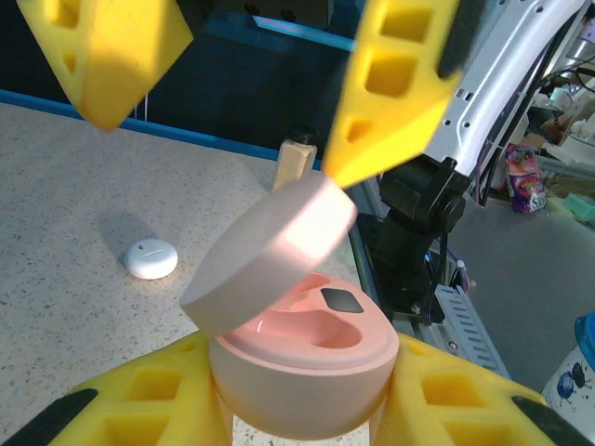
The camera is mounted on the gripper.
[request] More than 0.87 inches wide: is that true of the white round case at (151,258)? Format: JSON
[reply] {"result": true}
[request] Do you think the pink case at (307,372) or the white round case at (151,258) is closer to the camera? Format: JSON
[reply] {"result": "pink case"}
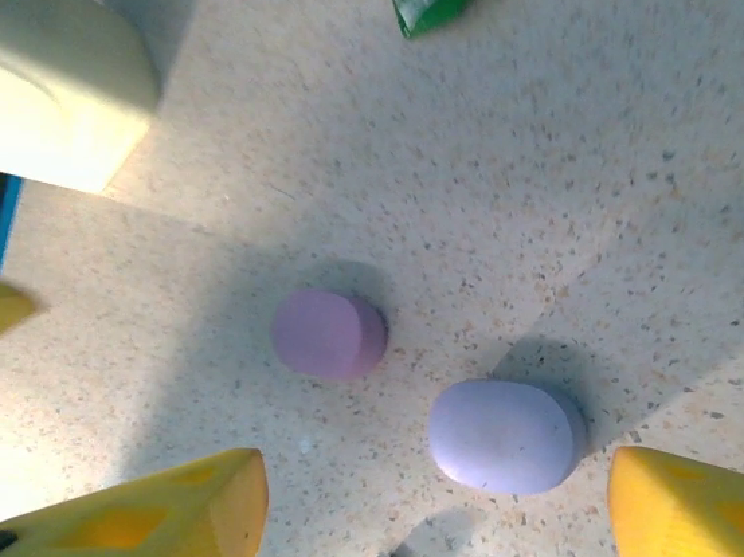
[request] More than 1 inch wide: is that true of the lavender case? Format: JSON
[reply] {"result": true}
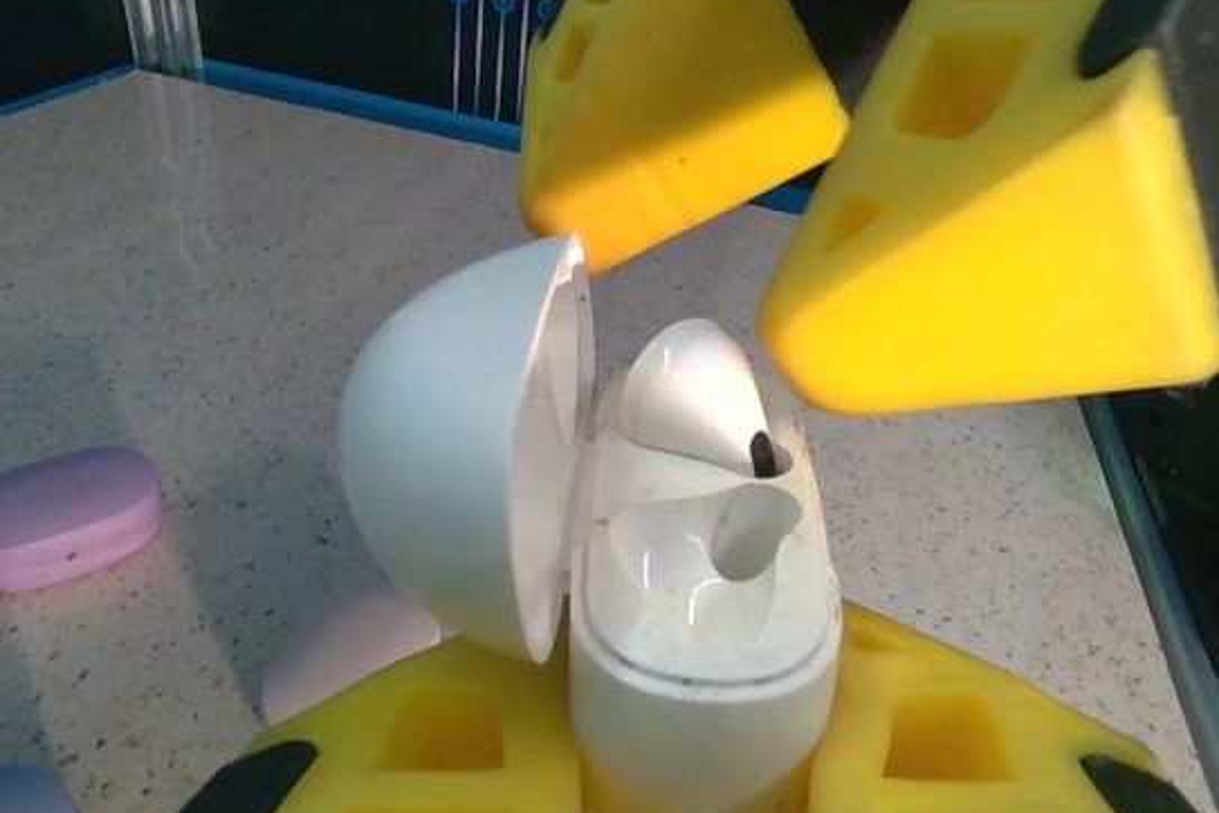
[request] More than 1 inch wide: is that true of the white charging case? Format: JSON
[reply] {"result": true}
